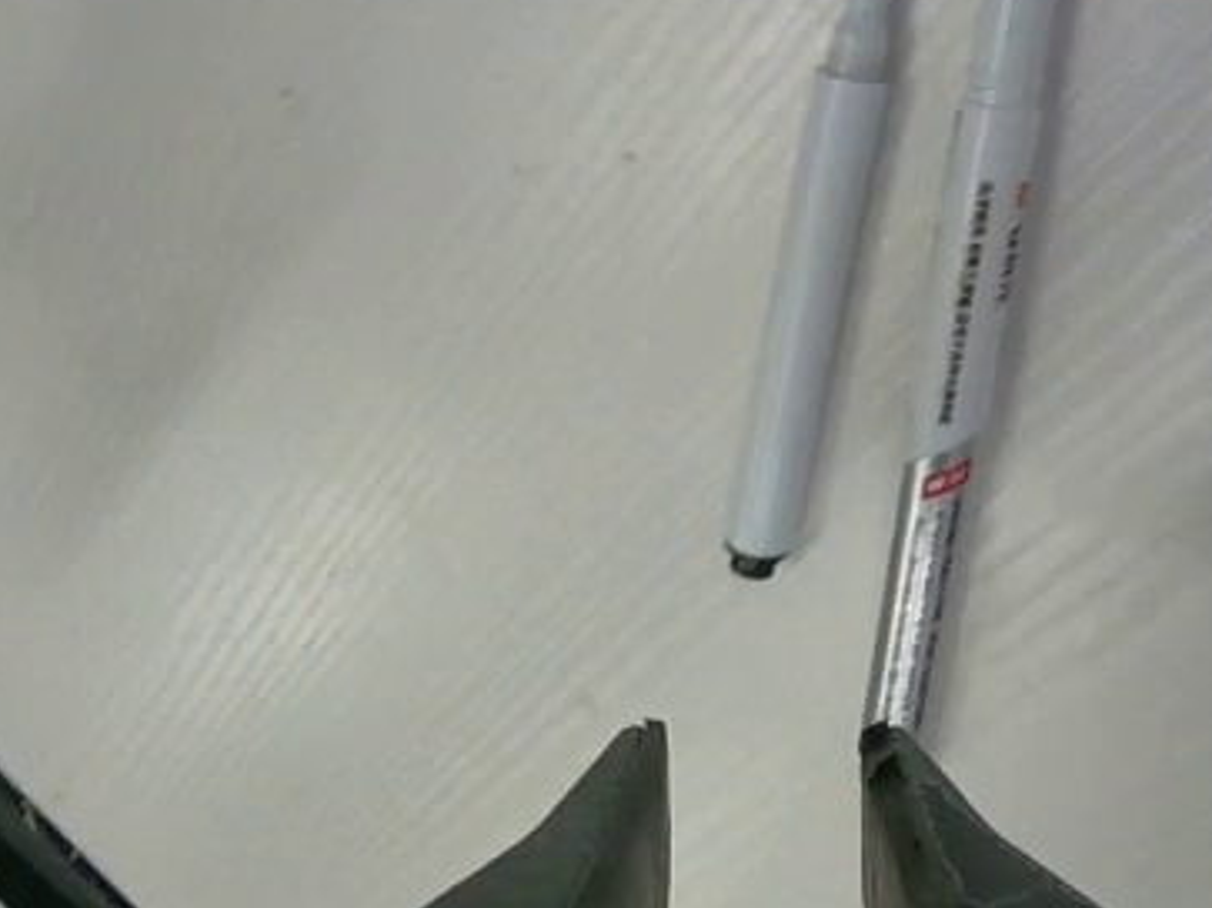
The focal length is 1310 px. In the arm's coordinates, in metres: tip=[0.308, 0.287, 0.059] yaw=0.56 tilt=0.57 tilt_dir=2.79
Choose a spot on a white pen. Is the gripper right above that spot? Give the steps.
White pen: at (843, 125)
Where the gripper would land: (884, 580)
Error right in the image ≈ -0.006 m
Error up in the image ≈ 0.063 m
Image right, in the arm's axes = (cos(yaw), sin(yaw)) = (cos(0.56), sin(0.56)) = (0.847, 0.531)
Image up, in the arm's axes = (-sin(yaw), cos(yaw)) = (-0.531, 0.847)
Move = error right * image right + error up * image up = -0.006 * (0.847, 0.531) + 0.063 * (-0.531, 0.847) = (-0.039, 0.050) m
Goal = tip + move = (0.308, 0.287) + (-0.039, 0.050) = (0.269, 0.337) m
Distance to move = sqrt((-0.039)^2 + 0.050^2) = 0.063 m
Lined up (within 0.02 m)? 0.063 >= 0.02, so no
